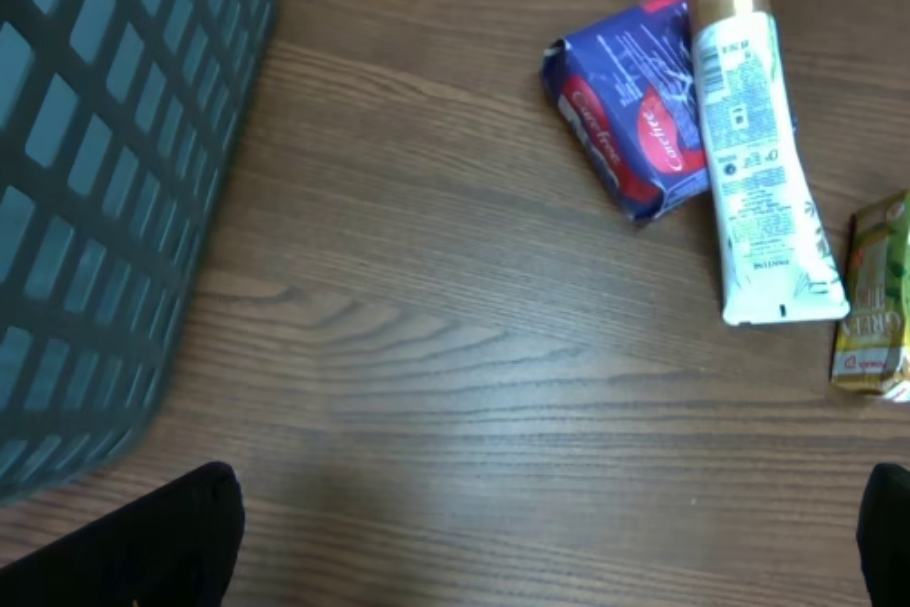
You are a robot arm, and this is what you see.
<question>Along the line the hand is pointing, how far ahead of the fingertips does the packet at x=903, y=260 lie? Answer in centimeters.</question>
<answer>27.2 cm</answer>
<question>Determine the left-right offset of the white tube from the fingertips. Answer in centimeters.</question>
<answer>right by 14.8 cm</answer>
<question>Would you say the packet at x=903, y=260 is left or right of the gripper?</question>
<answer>right</answer>
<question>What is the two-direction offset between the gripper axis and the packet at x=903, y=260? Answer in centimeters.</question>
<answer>right by 23.1 cm and down by 7.5 cm</answer>
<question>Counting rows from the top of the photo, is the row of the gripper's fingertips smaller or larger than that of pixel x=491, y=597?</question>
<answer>smaller</answer>
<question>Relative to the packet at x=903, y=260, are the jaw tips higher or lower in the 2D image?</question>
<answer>lower</answer>
